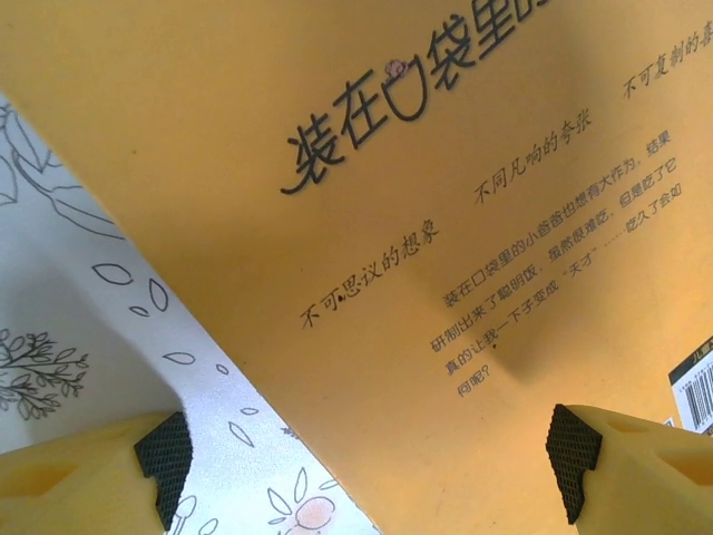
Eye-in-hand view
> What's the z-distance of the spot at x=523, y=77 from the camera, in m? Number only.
0.082
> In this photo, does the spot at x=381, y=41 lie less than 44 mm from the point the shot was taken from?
Nope
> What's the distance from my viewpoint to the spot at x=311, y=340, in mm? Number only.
81
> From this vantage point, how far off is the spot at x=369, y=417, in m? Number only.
0.091
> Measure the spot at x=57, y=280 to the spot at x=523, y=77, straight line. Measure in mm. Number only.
94
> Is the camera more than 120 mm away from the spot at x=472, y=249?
Nope
